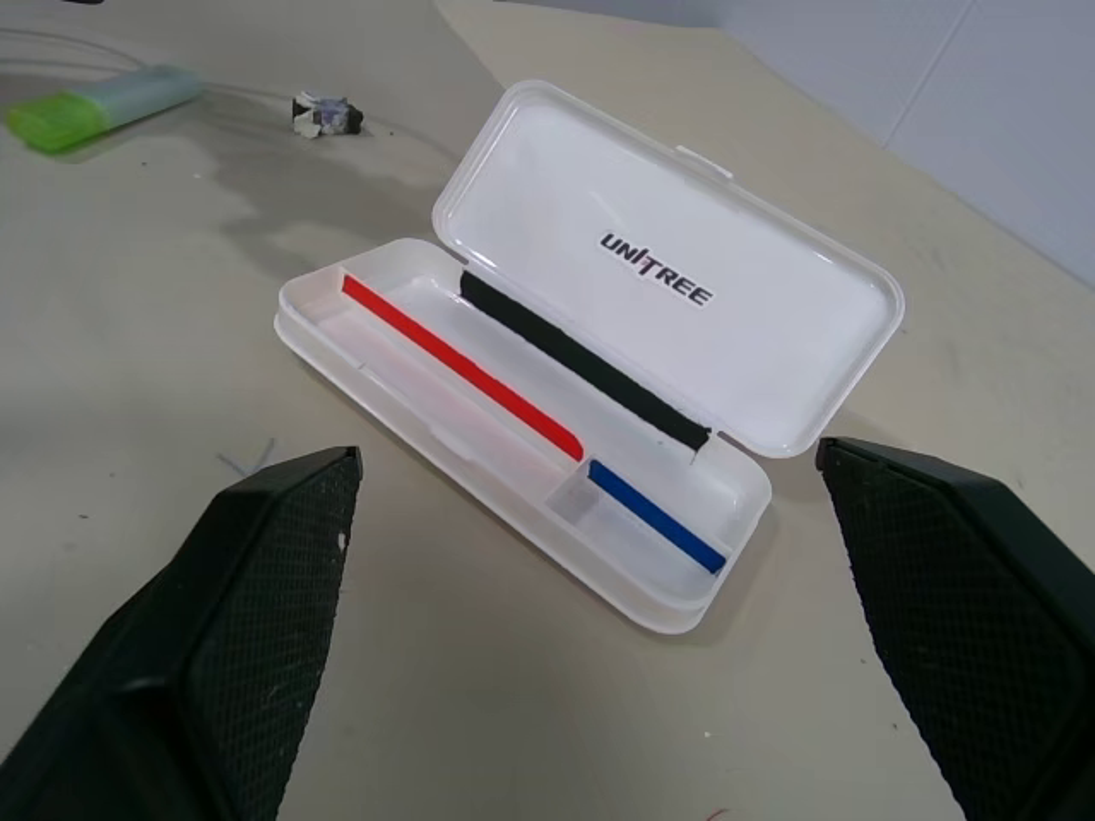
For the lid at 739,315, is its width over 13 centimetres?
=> No.
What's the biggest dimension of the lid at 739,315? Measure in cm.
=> 19.7 centimetres.
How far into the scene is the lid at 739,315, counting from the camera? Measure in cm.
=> 28.3 centimetres.
